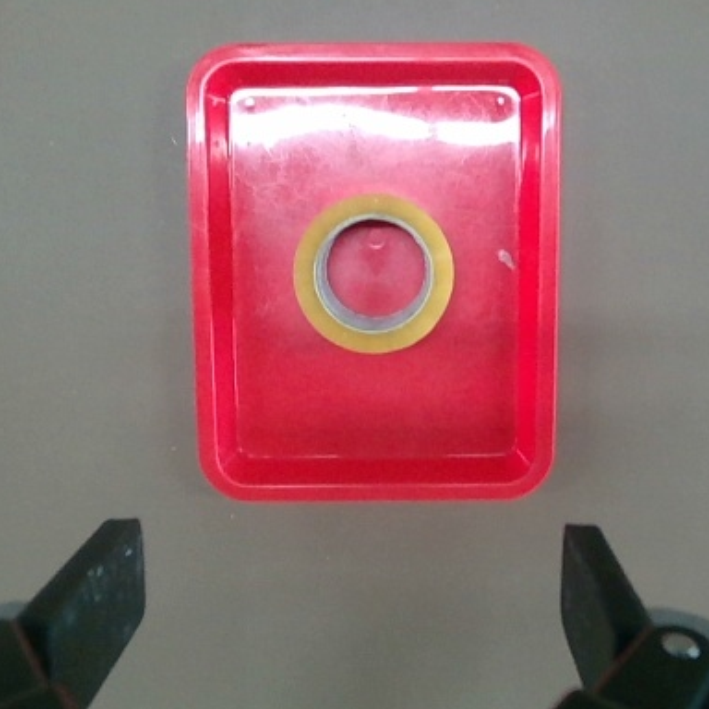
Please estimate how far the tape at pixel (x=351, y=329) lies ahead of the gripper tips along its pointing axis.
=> around 33.6 cm
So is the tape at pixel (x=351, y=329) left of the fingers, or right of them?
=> left
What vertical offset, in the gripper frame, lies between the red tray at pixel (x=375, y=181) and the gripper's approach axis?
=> up by 9.1 cm
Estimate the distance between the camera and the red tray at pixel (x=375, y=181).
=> around 53.6 cm
